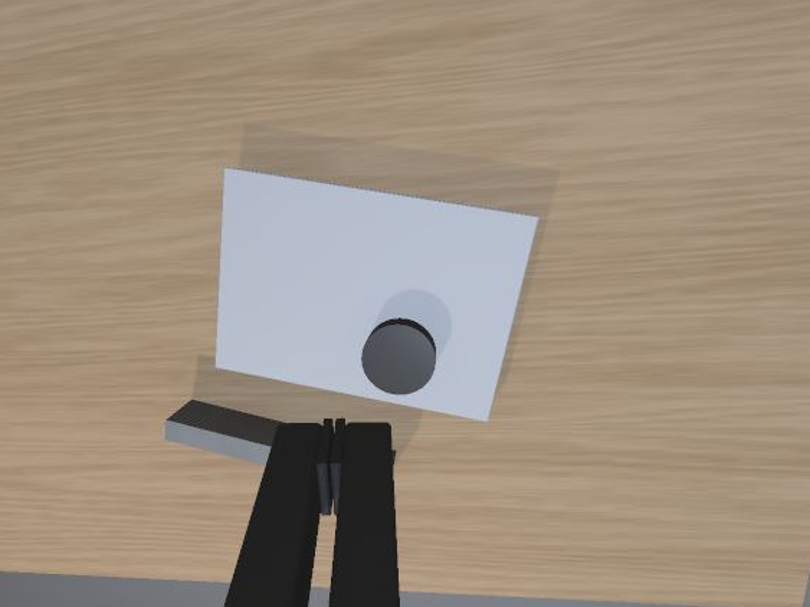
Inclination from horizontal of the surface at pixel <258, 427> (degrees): 90 deg
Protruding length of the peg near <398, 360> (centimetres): 1.0 centimeters
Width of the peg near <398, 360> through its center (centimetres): 2.8 centimeters
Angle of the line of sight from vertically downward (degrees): 13 deg
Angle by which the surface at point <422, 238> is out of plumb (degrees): 90 deg
